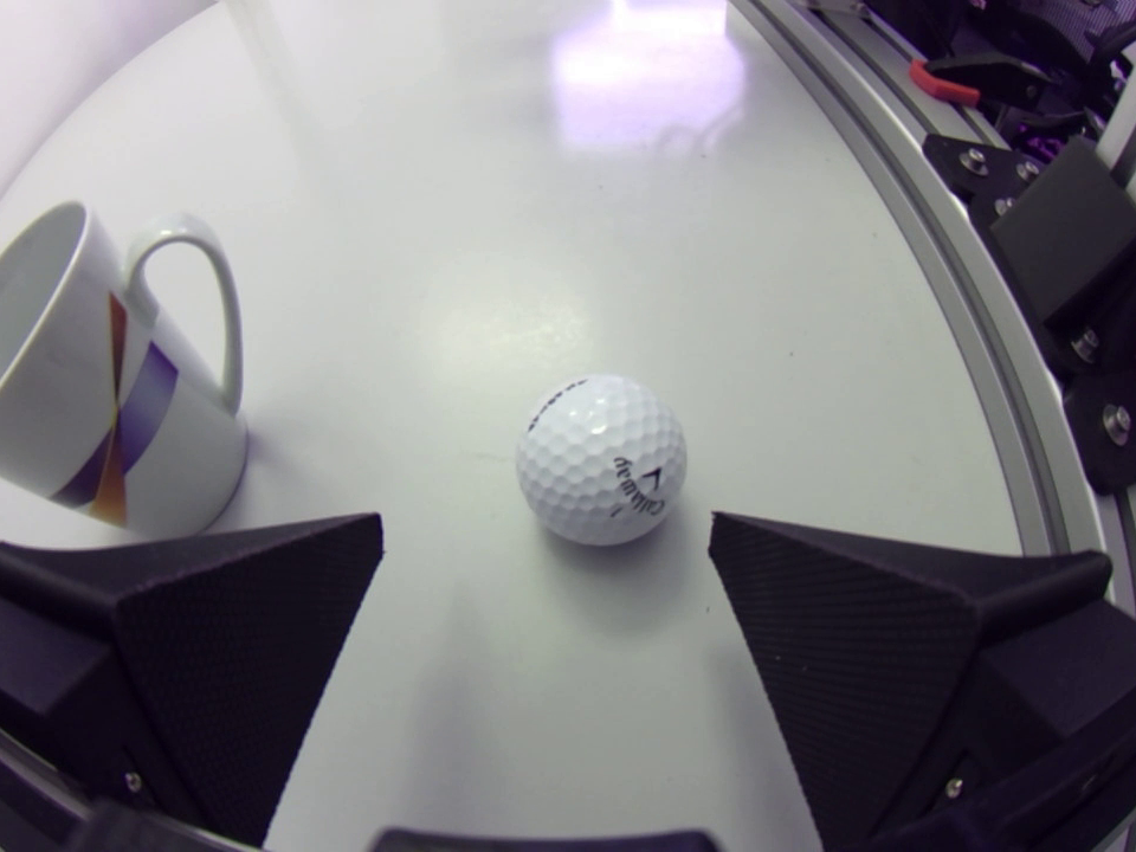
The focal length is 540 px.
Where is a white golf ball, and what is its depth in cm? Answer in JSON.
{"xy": [602, 459], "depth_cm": 11.6}
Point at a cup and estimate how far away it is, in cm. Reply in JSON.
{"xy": [81, 379], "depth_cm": 9.3}
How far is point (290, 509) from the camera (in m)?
0.159
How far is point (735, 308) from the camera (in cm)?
18.2
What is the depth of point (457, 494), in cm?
15.7
